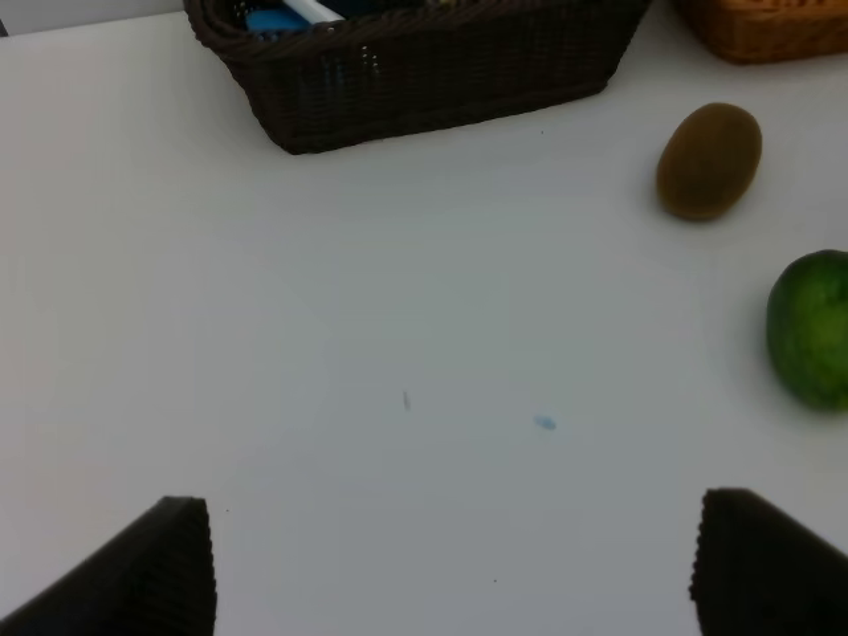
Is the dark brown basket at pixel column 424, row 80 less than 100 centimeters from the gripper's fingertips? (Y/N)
Y
